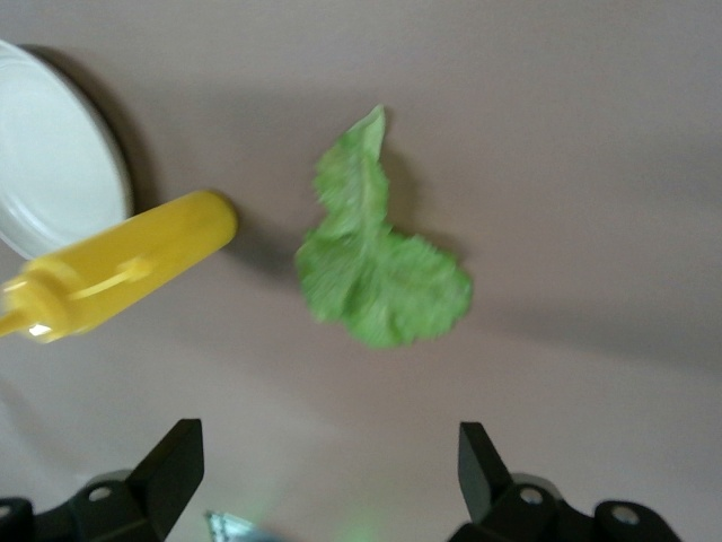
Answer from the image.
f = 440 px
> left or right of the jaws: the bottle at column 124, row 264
left
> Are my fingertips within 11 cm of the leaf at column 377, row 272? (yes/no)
No
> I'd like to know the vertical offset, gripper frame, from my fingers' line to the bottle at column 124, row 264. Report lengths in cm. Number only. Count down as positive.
-5.4
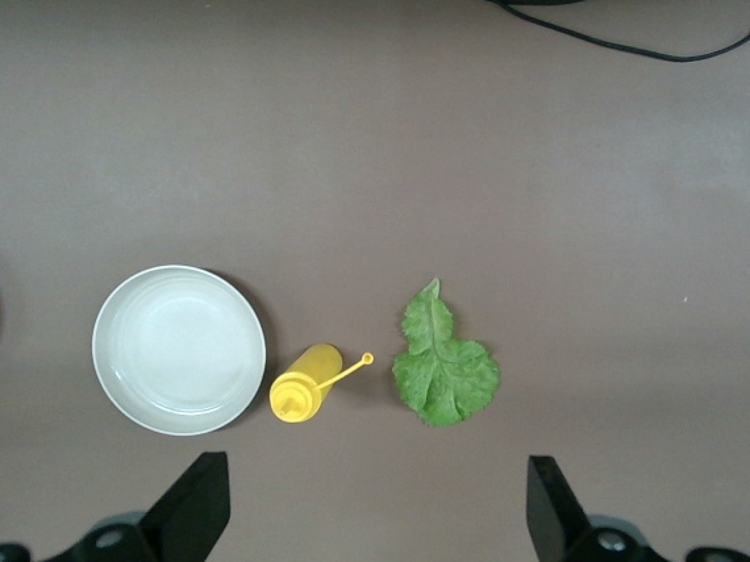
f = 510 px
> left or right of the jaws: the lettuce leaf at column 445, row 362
right
